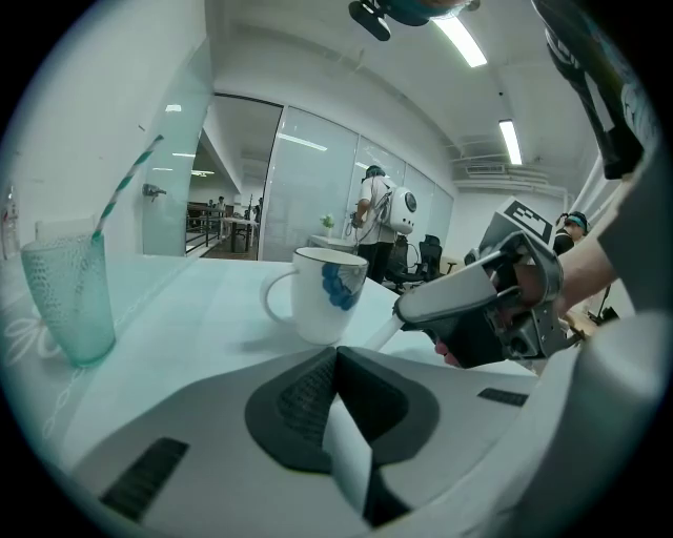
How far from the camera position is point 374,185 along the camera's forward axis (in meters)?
1.339

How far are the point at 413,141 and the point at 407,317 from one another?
3.557 m

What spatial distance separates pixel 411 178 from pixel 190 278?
3.307 meters

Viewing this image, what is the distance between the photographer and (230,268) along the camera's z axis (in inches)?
12.09

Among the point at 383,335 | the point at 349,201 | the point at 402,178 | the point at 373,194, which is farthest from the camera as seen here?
the point at 402,178

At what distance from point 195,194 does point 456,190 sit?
6753 millimetres

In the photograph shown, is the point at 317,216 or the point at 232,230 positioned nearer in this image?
the point at 317,216

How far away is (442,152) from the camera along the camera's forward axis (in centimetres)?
278.2

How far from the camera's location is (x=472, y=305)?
0.093 metres

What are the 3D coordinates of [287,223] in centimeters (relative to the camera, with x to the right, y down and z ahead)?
(-55.3, -52.3, 180.5)

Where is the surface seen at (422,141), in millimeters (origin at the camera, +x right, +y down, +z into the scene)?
(1734, -2496, 2416)

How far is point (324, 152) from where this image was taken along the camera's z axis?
5.706ft

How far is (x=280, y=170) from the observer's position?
158.2 cm

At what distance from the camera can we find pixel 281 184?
163.6cm

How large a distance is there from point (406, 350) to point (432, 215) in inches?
151.86

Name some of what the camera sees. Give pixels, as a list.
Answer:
- cup (68,299)
- striped straw (125,183)

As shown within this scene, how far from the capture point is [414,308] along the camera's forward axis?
0.113 metres

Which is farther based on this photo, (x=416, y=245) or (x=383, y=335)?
(x=416, y=245)
